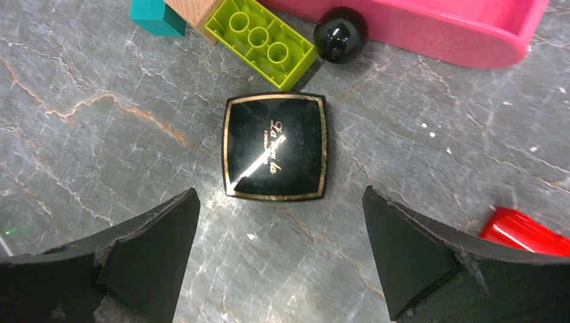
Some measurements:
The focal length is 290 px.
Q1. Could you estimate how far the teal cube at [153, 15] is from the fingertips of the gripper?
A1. My estimate: 142 millimeters.

